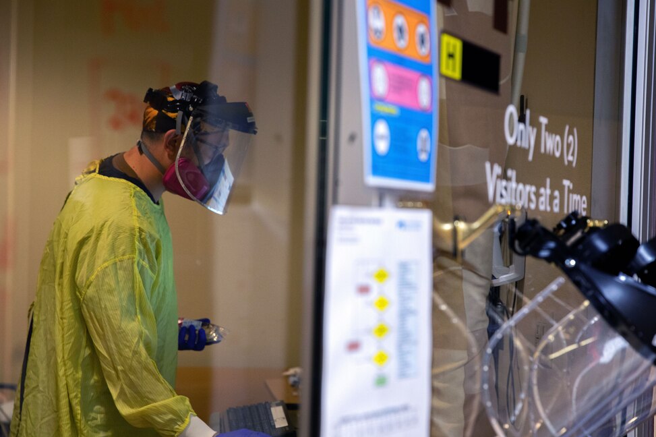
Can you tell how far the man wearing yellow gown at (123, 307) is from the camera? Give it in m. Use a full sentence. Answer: The camera is separated from the man wearing yellow gown at (123, 307) by 2.27 m.
